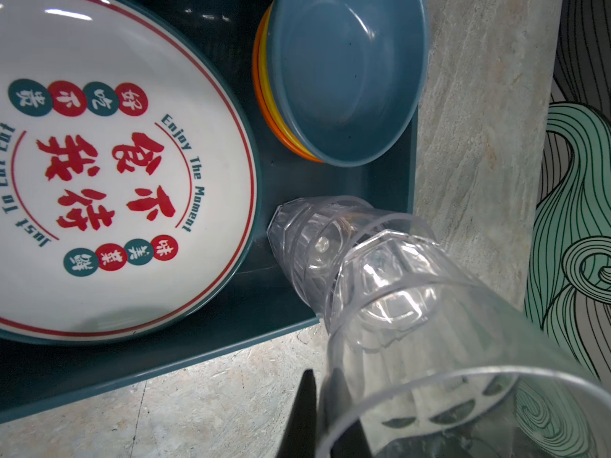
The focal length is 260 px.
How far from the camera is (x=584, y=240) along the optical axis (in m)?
0.452

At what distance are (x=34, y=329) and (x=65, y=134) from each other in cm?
11.4

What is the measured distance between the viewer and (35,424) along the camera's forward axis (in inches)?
8.37

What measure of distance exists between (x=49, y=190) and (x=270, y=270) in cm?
16.7

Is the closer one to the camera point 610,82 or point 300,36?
point 300,36

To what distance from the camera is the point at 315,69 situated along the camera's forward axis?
185 mm

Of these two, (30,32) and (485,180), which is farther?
(485,180)

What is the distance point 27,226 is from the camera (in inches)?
6.67

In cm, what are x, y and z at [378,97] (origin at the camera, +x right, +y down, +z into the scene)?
(5.8, -9.7, 20.2)

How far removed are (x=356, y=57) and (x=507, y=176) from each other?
1.181 ft

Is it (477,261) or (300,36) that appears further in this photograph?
(477,261)

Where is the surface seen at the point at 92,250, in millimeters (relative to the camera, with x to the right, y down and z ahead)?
(-144, 14, 183)

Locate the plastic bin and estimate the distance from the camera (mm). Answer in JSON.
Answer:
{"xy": [77, 377], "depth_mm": 161}

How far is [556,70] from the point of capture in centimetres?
45.6

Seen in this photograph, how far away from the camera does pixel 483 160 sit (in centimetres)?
37.3

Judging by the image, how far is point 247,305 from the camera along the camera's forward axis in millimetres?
228

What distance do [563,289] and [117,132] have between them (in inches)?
29.26

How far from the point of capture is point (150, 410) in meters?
0.245
